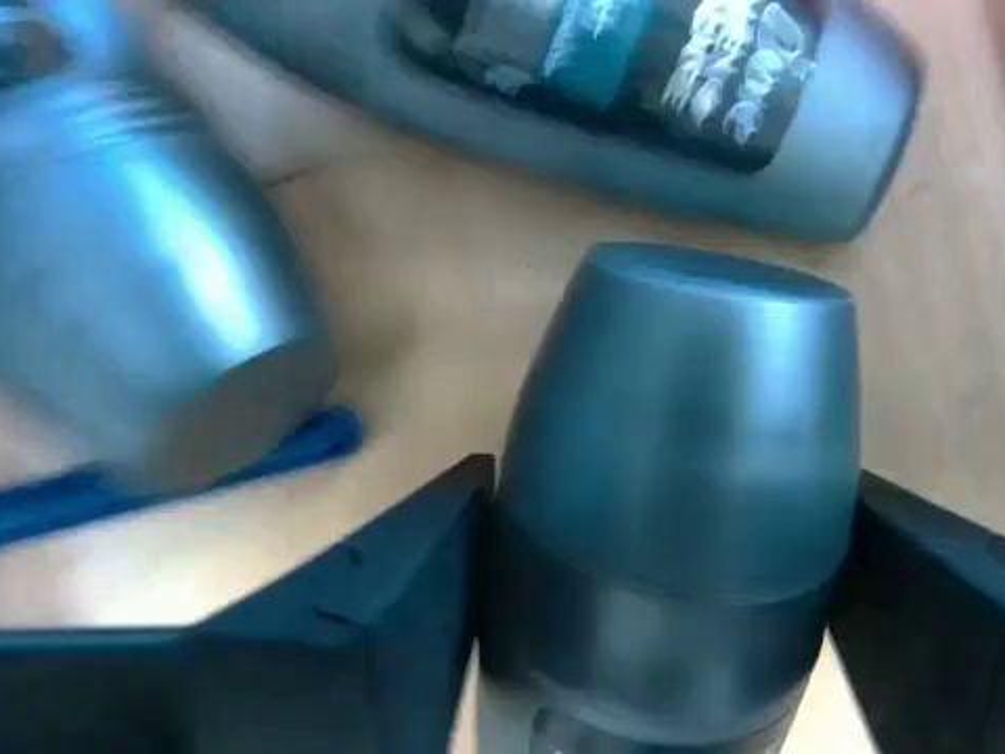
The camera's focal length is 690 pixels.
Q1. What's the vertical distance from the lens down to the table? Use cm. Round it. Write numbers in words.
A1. eleven centimetres

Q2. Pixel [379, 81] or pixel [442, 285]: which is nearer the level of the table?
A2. pixel [442, 285]

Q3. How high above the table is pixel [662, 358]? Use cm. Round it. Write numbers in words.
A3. four centimetres

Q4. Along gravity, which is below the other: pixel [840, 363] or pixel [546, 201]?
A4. pixel [546, 201]

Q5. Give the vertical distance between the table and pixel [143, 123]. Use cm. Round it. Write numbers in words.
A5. four centimetres

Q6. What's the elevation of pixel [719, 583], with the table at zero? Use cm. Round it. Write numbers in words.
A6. four centimetres

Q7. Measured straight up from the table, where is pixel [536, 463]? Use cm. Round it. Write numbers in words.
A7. three centimetres

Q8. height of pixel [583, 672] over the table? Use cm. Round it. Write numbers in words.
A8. four centimetres

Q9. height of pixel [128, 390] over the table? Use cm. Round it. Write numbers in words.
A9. four centimetres

